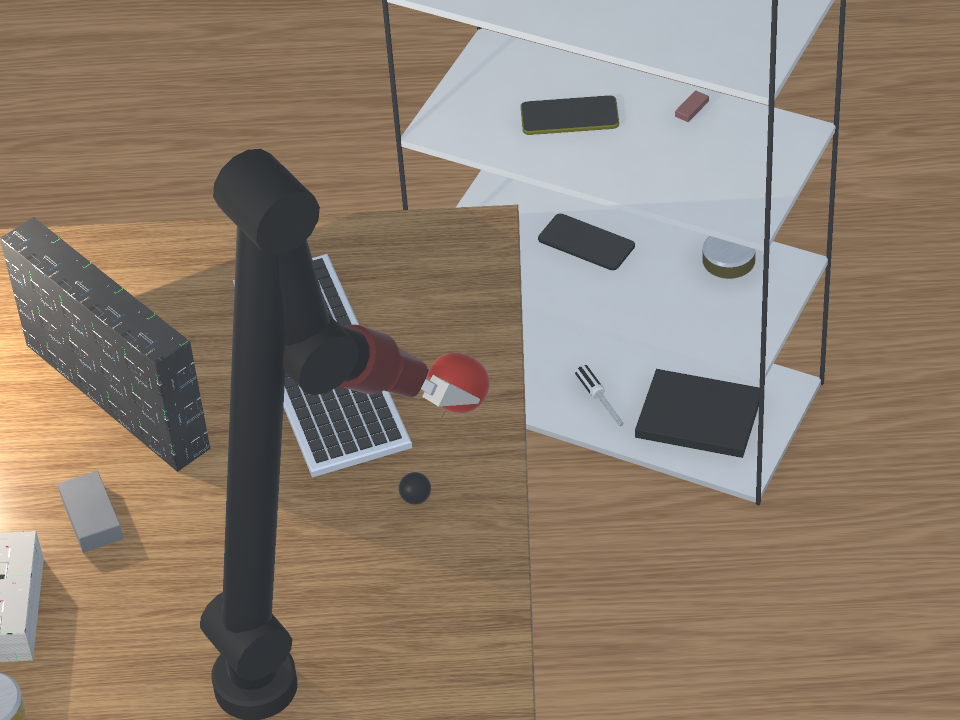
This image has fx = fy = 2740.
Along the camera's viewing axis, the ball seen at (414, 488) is 3.30 metres out.
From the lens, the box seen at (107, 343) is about 3.33 metres away.
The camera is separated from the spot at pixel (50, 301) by 3.39 metres.
